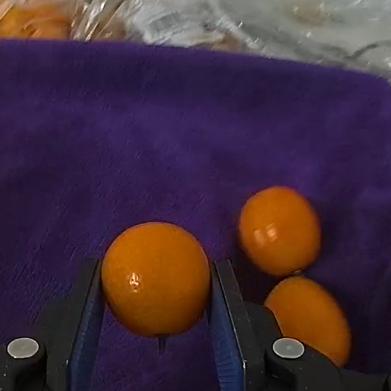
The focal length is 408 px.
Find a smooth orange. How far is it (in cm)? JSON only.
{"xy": [156, 279], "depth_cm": 9.8}
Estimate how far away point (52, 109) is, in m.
0.24
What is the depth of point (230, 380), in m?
0.07
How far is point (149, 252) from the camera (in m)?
0.10
